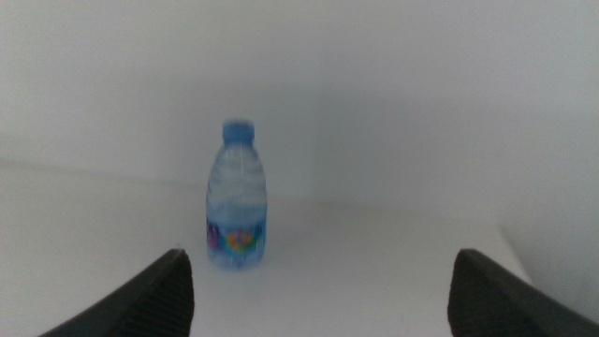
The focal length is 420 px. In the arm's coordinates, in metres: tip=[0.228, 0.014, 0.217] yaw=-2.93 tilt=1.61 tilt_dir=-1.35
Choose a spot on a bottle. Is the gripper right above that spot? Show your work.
Bottle: at (237, 211)
Going straight down, the gripper lands: below the picture
Offset right in the picture ~ -0.064 m
Offset up in the picture ~ 0.300 m
Picture right, in the arm's axes = (cos(yaw), sin(yaw)) = (cos(-2.93), sin(-2.93)) = (-0.978, -0.210)
Picture up, in the arm's axes = (-sin(yaw), cos(yaw)) = (0.210, -0.978)
Move = offset right * picture right + offset up * picture up = -0.064 * (-0.978, -0.210) + 0.300 * (0.210, -0.978) = (0.126, -0.280) m
New position = tip + move = (0.228, 0.014) + (0.126, -0.280) = (0.354, -0.266) m
Length of the move = sqrt(0.126**2 + (-0.280)**2) = 0.307 m
Lined up (within 0.02 m)? 0.307 >= 0.02, so no
